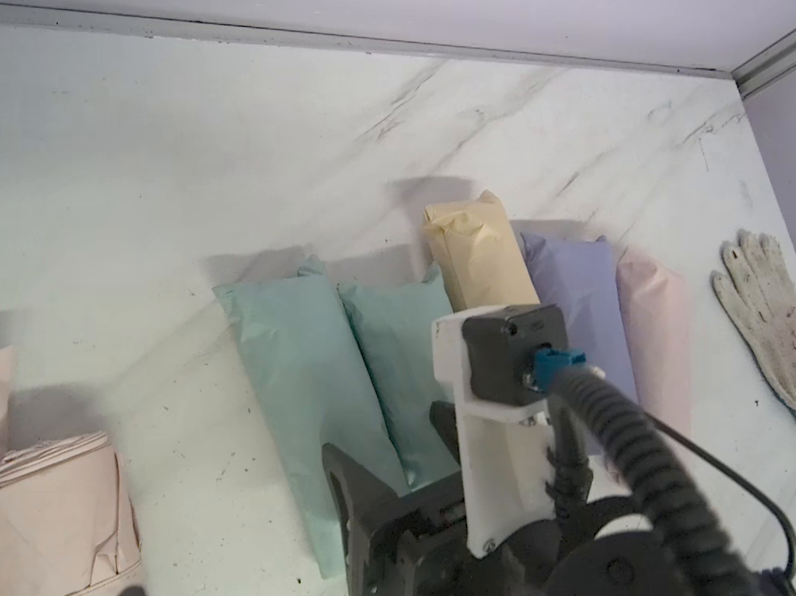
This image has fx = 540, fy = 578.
Please estimate the real-world length of the pink sleeve located at 654,324, taking its longest visible dimension. Answer: ~12.8 centimeters
How far from the camera would you say the lavender sleeve located at 574,291 is? Answer: ~41.6 centimeters
